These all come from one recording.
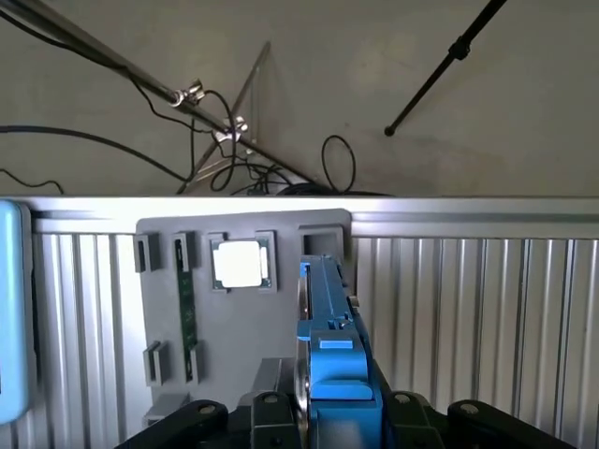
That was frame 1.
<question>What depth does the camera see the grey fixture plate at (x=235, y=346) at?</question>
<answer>0.361 m</answer>
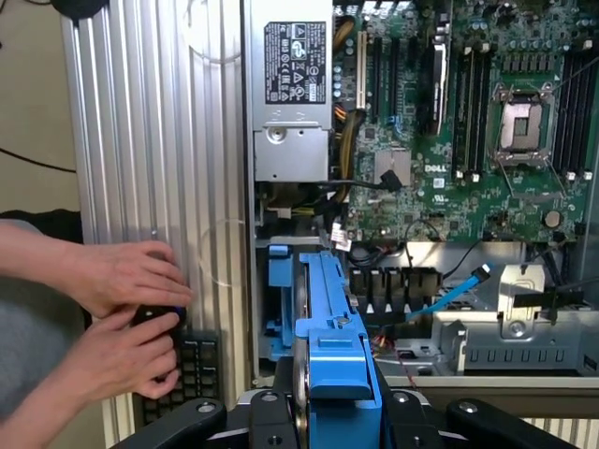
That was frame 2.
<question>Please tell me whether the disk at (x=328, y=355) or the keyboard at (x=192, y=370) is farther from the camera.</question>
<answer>The keyboard</answer>
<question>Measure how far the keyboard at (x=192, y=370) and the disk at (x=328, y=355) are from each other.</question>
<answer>0.455 m</answer>
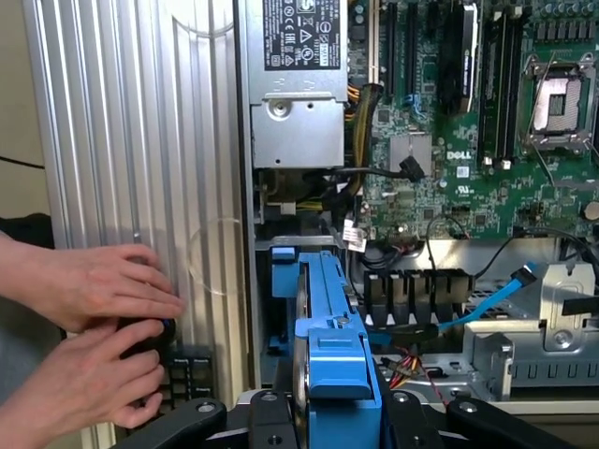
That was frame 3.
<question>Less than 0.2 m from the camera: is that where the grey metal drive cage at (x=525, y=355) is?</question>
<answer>No</answer>
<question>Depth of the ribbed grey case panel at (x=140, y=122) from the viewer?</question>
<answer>0.417 m</answer>
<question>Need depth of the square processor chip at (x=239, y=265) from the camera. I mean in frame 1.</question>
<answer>0.340 m</answer>
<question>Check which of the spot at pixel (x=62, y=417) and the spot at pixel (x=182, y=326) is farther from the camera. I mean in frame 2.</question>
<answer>The spot at pixel (x=182, y=326)</answer>
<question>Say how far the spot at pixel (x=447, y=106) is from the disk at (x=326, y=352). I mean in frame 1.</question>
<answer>1.203 m</answer>
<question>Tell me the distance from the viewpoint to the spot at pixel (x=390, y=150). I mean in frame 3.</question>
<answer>0.390 m</answer>
